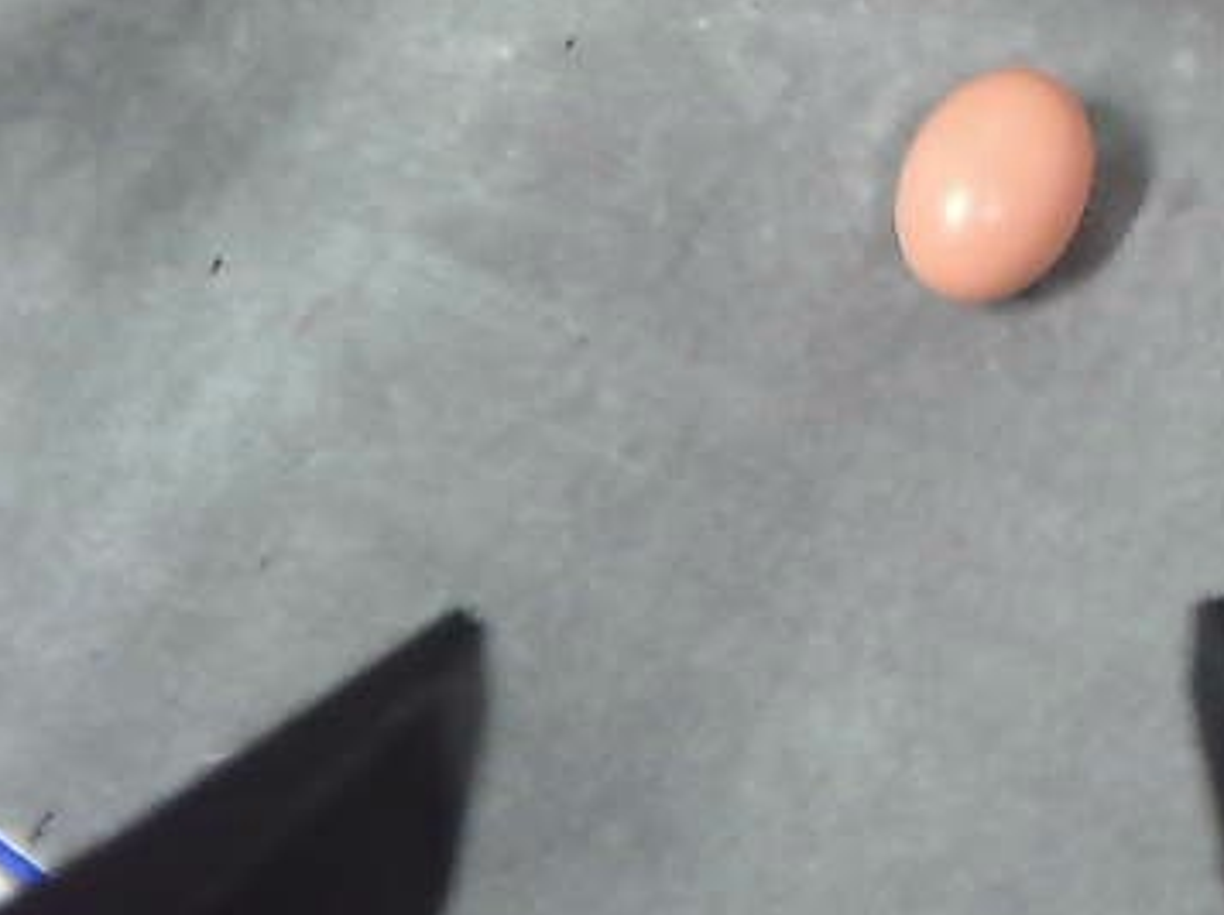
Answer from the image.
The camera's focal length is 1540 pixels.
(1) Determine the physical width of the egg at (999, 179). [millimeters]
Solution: 44 millimeters.
